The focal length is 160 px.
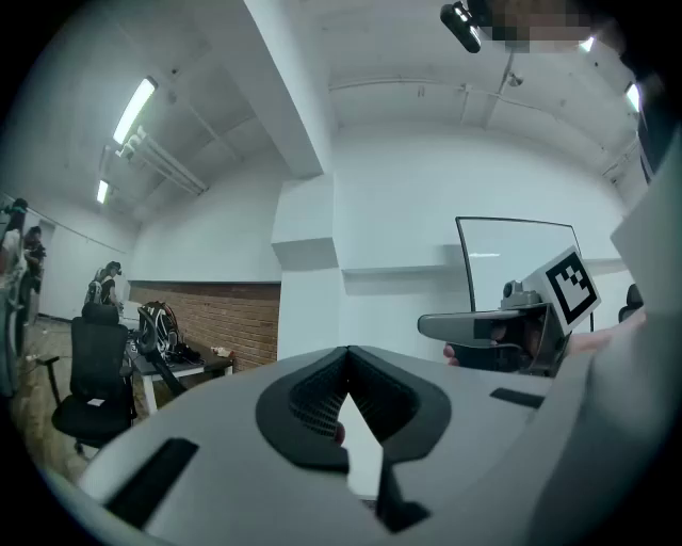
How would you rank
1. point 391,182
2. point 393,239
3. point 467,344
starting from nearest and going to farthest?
point 467,344 → point 393,239 → point 391,182

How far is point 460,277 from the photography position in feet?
3.232

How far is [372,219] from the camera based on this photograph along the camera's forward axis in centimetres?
105.8

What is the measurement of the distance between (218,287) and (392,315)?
1670 mm

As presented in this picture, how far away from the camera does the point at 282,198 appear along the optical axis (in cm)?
105.2

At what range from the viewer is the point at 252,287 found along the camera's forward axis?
132.7cm

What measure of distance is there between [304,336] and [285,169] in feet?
5.242

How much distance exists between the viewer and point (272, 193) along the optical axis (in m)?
1.399

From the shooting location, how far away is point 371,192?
3.668 feet

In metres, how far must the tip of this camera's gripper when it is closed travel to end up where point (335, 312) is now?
0.841

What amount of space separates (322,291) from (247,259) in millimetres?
766

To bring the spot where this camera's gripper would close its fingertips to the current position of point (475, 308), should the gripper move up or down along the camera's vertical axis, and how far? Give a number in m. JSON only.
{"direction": "down", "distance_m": 0.142}

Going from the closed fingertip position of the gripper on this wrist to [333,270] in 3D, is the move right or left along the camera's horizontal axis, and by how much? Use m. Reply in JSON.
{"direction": "left", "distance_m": 0.071}

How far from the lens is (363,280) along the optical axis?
1128 mm

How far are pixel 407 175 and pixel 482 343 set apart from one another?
1318 millimetres

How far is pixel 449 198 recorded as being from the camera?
0.979 m

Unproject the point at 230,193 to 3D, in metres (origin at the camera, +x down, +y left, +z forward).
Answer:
(-0.905, 1.339, 1.584)

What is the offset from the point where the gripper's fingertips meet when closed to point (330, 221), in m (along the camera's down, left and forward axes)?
(-0.334, 0.079, 0.804)

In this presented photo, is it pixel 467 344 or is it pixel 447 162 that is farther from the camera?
pixel 447 162

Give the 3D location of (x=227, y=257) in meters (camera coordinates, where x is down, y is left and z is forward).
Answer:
(-0.110, 1.080, 1.313)

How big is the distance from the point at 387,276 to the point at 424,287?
10.58 inches

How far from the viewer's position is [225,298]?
54.02 inches

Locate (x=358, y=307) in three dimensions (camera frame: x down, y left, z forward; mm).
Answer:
(266, -107, 1088)

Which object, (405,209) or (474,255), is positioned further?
(405,209)

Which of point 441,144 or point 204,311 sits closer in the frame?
point 441,144

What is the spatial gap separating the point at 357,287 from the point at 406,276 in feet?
1.153

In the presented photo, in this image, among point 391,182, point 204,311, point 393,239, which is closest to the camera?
point 393,239
